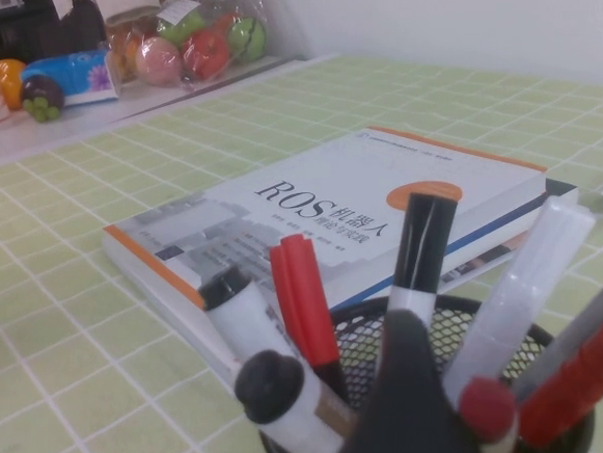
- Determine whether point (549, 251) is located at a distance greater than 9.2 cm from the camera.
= Yes.
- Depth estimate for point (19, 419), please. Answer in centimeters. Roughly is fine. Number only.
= 34
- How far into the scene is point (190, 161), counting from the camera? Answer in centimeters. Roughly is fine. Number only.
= 68
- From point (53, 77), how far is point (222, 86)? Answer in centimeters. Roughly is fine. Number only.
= 26
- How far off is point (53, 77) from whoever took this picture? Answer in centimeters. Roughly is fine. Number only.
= 98
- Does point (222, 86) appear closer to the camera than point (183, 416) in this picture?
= No.
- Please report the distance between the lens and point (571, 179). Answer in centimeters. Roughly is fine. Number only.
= 51
